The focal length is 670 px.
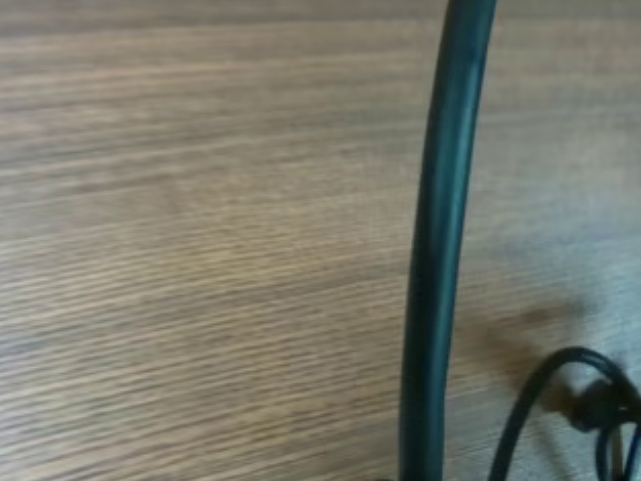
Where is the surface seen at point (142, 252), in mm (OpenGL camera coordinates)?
(-60, -5, -240)

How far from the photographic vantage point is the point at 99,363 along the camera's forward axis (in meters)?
0.233

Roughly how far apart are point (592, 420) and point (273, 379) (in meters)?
0.144

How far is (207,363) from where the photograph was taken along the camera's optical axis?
242 mm

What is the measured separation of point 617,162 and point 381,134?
0.115m

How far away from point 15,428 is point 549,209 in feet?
0.715

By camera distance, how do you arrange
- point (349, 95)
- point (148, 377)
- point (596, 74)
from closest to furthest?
point (148, 377) < point (349, 95) < point (596, 74)

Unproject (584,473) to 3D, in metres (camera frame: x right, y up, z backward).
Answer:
(0.117, -0.103, -0.275)

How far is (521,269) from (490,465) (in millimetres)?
84

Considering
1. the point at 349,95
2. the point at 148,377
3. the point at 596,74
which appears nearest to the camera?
the point at 148,377

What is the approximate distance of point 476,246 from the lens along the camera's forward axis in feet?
0.888

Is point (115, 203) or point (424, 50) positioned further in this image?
point (424, 50)

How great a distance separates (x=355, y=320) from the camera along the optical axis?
0.839 ft

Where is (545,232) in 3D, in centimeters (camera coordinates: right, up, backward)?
(9.8, 0.4, -27.9)

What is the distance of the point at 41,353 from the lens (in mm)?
230

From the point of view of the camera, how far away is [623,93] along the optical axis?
29.5cm

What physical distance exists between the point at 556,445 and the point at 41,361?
202 mm

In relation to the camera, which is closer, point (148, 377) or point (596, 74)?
point (148, 377)

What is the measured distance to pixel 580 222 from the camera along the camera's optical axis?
0.284 metres

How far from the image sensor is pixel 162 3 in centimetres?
24.9

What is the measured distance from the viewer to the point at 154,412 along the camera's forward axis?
23.6cm

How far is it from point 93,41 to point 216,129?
4.8 centimetres

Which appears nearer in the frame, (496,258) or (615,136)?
(496,258)
